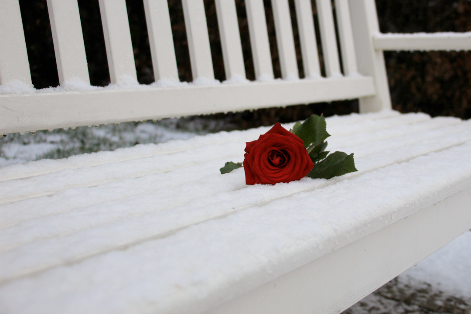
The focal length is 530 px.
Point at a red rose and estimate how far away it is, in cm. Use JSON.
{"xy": [276, 158], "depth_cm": 64.1}
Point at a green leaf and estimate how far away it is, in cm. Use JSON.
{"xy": [333, 165], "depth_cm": 66.7}
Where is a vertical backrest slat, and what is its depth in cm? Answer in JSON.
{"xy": [325, 17], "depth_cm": 123.7}
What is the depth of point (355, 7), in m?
1.32
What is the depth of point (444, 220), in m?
0.70
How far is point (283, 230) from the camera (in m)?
0.53
